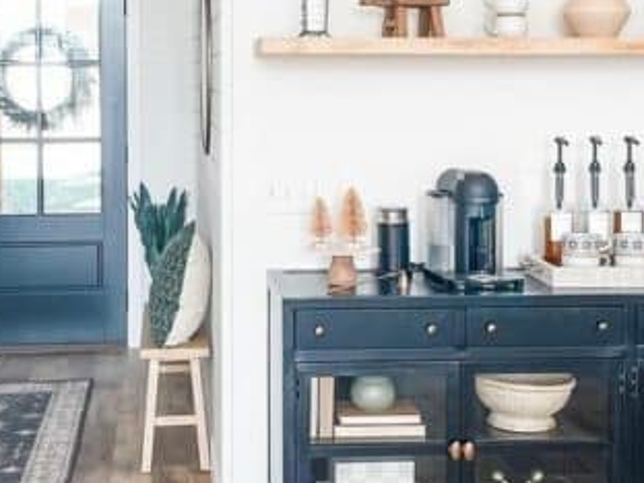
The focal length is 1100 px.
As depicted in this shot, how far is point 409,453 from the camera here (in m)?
2.87

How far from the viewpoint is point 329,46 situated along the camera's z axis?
2.91 metres

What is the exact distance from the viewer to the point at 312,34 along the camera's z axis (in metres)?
2.98

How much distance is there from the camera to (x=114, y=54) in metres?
5.85

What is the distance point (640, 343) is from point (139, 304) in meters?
3.58

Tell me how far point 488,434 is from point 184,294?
147cm

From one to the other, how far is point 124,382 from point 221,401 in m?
2.16

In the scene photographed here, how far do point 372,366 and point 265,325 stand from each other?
0.51 m

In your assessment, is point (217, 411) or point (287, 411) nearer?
point (287, 411)

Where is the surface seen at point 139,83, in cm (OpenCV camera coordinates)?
(-99, -85, 585)

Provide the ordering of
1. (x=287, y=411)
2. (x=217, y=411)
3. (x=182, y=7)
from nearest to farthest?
(x=287, y=411) → (x=217, y=411) → (x=182, y=7)

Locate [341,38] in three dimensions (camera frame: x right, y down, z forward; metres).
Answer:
(0.05, -0.57, 3.06)

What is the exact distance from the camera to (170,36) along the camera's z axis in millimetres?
5850

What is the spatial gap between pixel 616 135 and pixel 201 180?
200cm

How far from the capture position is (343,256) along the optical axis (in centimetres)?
296

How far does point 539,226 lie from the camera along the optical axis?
3.29 metres

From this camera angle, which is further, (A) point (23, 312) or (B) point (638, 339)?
(A) point (23, 312)

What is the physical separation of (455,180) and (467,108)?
30 cm

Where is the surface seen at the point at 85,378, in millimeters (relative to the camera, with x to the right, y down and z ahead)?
(-1169, 675, 5411)

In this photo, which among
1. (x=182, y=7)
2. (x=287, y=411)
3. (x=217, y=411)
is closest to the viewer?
(x=287, y=411)

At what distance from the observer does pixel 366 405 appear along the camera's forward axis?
2877 mm

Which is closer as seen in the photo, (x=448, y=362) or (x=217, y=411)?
(x=448, y=362)

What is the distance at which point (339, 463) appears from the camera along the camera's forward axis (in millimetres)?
2880
